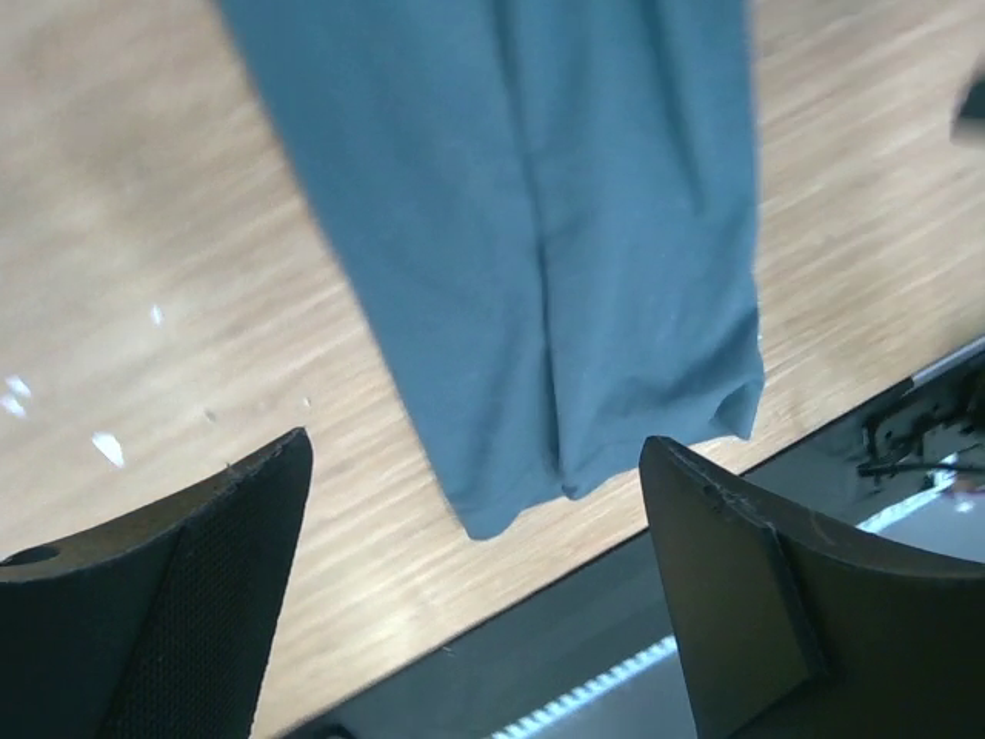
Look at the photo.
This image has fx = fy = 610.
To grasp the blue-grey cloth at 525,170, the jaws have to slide right.
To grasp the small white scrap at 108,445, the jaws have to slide left.
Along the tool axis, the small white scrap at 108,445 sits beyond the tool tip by 7 centimeters.
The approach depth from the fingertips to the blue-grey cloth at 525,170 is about 17 centimeters.
